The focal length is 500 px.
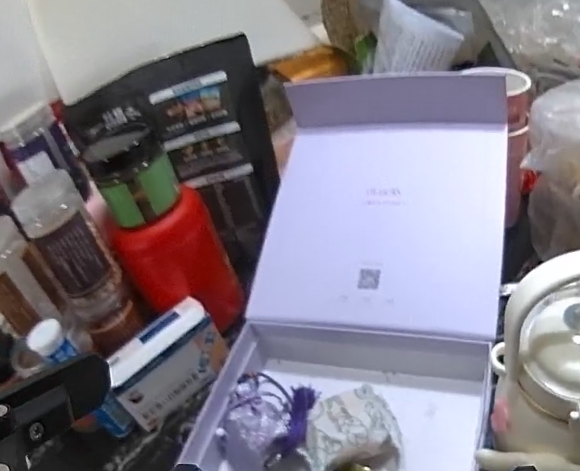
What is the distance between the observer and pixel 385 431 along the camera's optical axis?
1.119ft

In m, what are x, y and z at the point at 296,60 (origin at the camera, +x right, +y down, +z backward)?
(0.004, -0.245, -0.663)

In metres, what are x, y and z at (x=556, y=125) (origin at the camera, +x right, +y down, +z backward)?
(0.229, -0.108, -0.390)

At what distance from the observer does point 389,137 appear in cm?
48.8

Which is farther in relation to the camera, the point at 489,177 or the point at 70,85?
the point at 70,85

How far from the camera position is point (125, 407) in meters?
0.43

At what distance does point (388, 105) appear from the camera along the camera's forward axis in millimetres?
484

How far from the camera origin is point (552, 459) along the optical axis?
0.769 ft

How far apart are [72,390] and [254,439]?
0.27 metres

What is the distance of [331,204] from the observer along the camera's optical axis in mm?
475

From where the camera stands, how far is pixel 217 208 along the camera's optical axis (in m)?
0.55

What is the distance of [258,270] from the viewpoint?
1.541ft

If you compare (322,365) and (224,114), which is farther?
(224,114)

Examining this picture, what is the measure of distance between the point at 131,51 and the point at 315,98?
25.2cm

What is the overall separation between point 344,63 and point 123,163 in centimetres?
40.1

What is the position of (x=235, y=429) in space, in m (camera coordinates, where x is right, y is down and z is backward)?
(-0.047, 0.156, -0.381)

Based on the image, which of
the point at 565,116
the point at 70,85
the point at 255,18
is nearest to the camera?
the point at 565,116

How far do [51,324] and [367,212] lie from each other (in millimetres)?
301

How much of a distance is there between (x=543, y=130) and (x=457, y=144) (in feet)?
0.28

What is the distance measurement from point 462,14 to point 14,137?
1.631ft

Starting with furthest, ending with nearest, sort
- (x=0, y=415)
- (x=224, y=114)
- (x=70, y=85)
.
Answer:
(x=70, y=85), (x=224, y=114), (x=0, y=415)

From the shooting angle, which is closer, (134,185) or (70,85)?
(134,185)

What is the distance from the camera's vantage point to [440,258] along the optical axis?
1.327 feet
